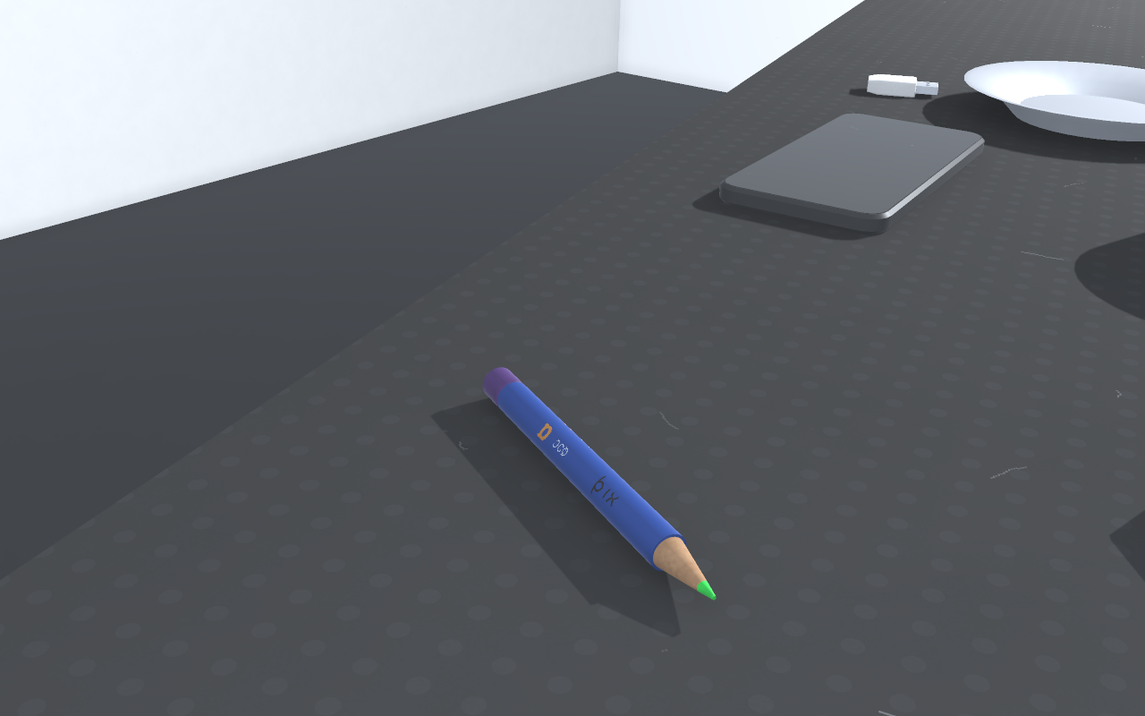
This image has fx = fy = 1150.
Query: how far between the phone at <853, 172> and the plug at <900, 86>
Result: roughly 18.4 cm
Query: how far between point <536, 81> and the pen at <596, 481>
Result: roughly 433.1 cm
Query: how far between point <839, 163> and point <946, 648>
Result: roughly 31.0 cm
